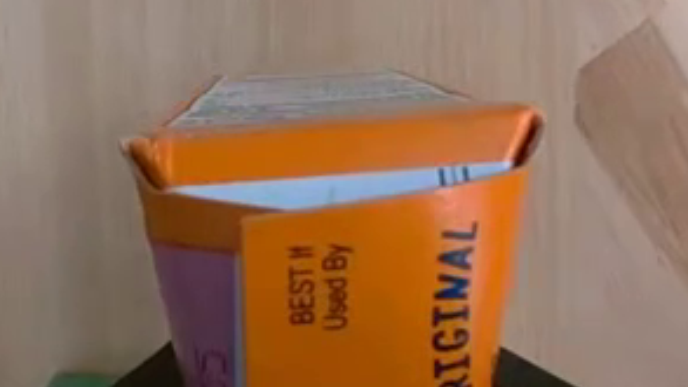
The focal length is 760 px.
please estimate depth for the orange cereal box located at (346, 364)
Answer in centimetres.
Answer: 6.7
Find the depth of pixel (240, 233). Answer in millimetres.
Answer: 63
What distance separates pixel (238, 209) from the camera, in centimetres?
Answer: 6.3
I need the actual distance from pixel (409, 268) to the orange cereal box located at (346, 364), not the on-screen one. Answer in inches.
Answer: 0.4
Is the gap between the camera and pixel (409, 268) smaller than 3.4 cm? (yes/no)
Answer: No
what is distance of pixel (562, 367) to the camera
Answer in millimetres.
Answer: 281
